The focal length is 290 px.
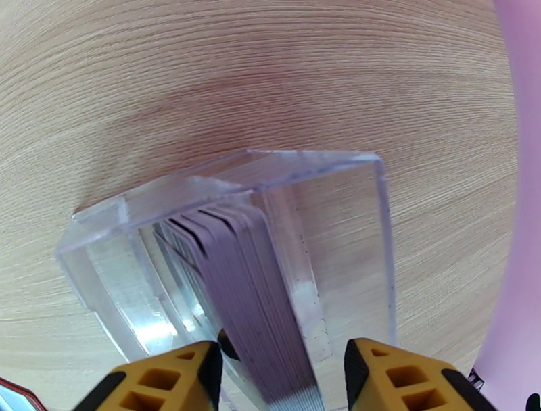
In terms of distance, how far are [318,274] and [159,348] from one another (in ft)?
0.33

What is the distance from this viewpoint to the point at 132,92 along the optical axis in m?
0.10

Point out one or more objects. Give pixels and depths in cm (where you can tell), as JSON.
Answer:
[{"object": "clear plastic case", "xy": [337, 203]}, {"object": "credit cards", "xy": [257, 283], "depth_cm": 6.5}]

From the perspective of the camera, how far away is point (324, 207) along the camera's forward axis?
136mm

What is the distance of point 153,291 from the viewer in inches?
4.93

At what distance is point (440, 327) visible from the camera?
0.19 meters

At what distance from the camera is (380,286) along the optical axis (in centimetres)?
15.9

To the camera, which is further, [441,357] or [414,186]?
[441,357]

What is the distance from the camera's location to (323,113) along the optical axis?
0.403 ft

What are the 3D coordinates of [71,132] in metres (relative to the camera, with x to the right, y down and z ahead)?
(-0.094, -0.036, 0.097)

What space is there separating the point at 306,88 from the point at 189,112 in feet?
0.17

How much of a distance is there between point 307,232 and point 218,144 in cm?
5.9

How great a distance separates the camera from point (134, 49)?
0.09m

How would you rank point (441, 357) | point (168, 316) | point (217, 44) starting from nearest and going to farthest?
point (217, 44) → point (168, 316) → point (441, 357)

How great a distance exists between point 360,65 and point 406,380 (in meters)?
0.13

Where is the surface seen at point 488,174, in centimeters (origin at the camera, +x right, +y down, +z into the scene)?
(15.0, -2.7, 16.1)

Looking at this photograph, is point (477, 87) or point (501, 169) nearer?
point (477, 87)

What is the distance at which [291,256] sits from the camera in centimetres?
13.9
